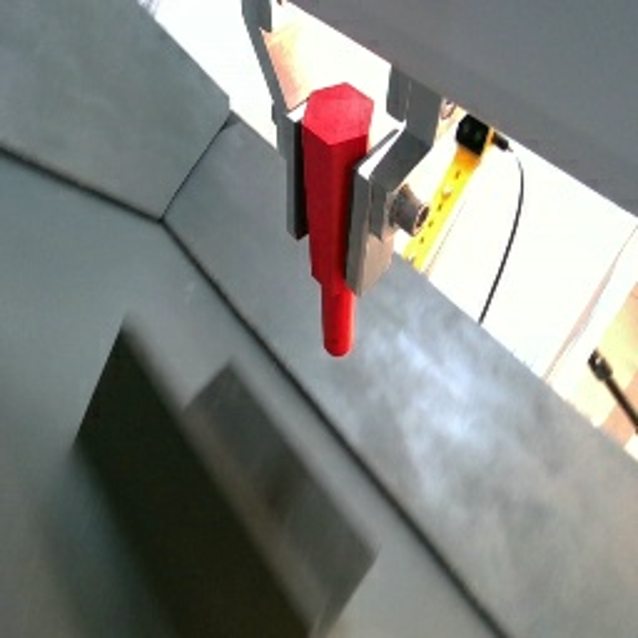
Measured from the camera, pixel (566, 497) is 34.7 centimeters away.
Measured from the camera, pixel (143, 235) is 42.9 centimeters away.
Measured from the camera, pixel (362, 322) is 43.2 centimeters away.
